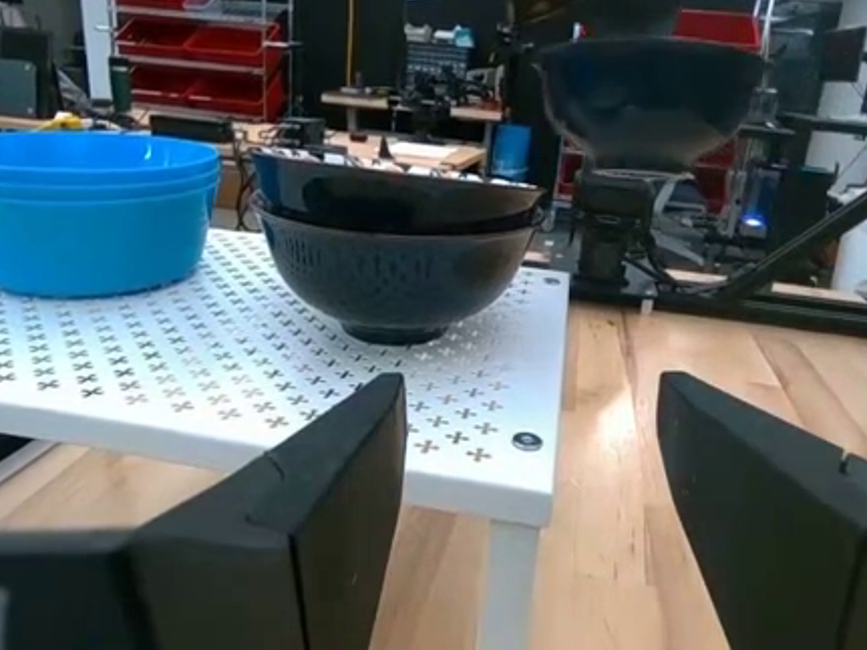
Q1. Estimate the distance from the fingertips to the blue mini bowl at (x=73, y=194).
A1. The fingertips are 0.235 m from the blue mini bowl at (x=73, y=194).

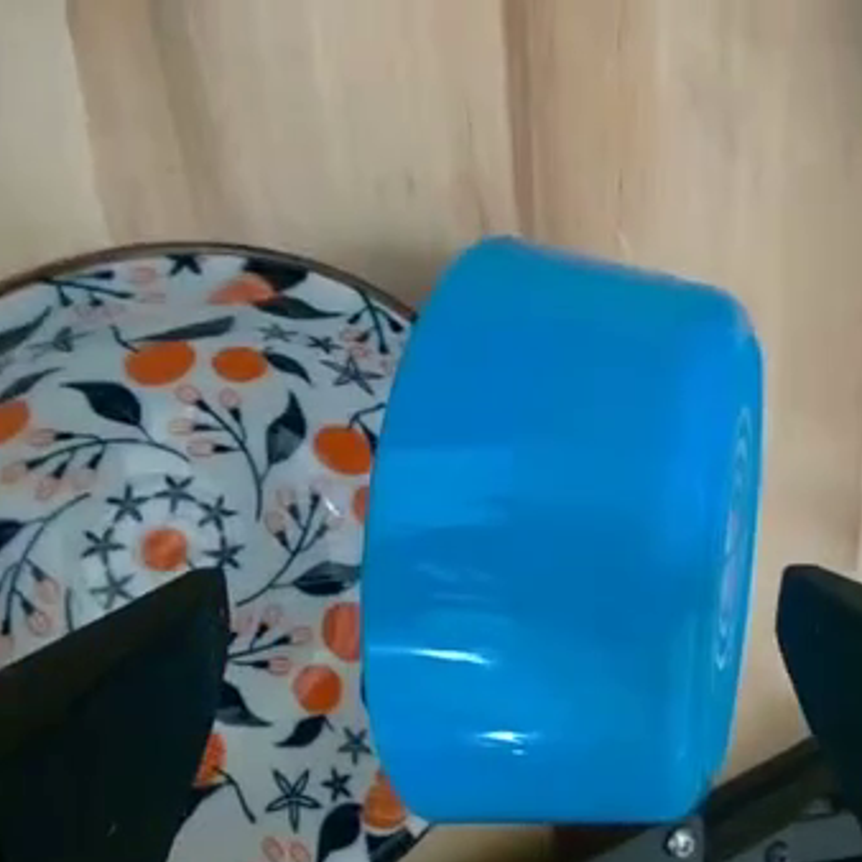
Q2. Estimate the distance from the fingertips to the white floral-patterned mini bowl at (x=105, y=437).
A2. The fingertips are 0.089 m from the white floral-patterned mini bowl at (x=105, y=437).

